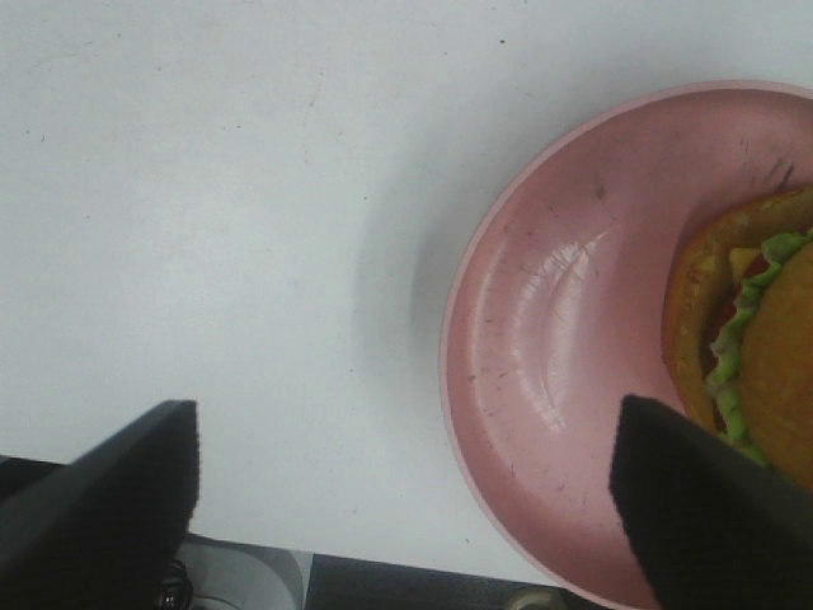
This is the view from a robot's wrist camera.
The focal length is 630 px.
**Question:** For the burger to switch to the other side of the gripper, must it move right or left in the camera's view?
**Answer:** left

**Question:** Which side of the frame should the arm head for if it wants to touch the burger: right or left?
**Answer:** right

**Question:** To keep the pink plate at (551,331) in the shot while discarding one half, left or right, which half goes?
**Answer:** left

